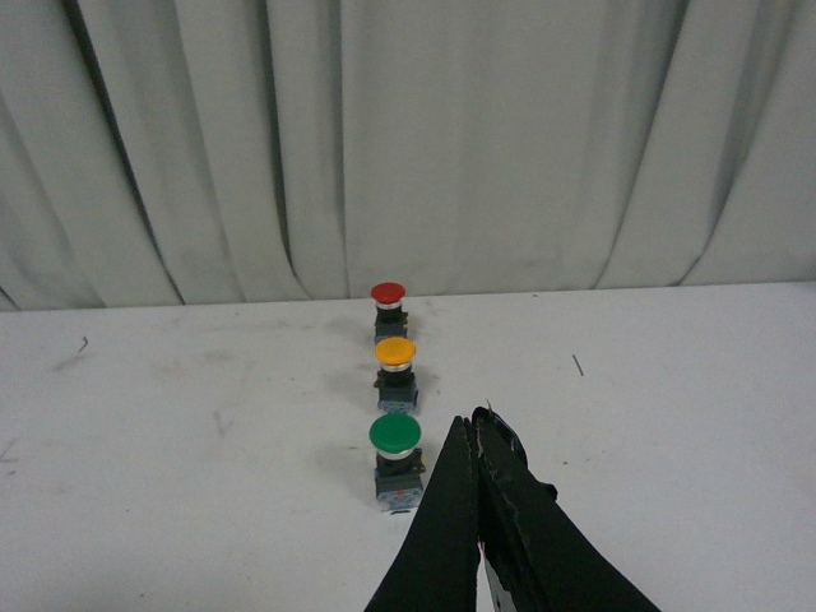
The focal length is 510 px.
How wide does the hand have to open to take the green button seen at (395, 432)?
36 millimeters

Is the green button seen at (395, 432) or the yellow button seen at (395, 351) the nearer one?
the green button

